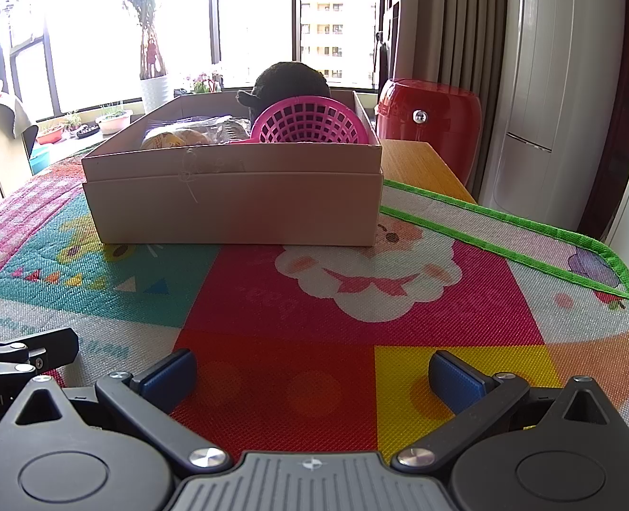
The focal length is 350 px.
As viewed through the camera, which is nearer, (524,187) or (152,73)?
(524,187)

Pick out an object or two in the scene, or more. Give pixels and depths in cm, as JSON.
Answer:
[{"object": "bare wooden strip", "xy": [422, 168], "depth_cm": 35.3}, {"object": "red stool", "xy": [431, 109], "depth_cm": 70.6}]

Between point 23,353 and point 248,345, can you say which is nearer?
point 23,353

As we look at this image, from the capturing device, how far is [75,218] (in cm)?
26.4

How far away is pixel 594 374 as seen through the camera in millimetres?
135

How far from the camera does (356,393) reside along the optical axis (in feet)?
0.462

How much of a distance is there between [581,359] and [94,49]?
3.804 metres

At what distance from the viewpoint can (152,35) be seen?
2169 mm

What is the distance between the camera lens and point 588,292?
7.27 inches

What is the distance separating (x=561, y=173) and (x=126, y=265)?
96.1 centimetres

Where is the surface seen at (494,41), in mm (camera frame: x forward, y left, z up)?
(791, -519, 626)

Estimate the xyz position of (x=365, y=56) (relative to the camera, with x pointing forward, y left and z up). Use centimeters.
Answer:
(252.1, -40.8, 160.5)

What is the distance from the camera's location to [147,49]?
2199 mm

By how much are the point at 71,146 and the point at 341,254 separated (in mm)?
3216

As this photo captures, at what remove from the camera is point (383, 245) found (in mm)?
229

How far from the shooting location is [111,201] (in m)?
0.208

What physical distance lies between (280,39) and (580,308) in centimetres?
296.4

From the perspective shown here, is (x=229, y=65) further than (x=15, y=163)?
Yes
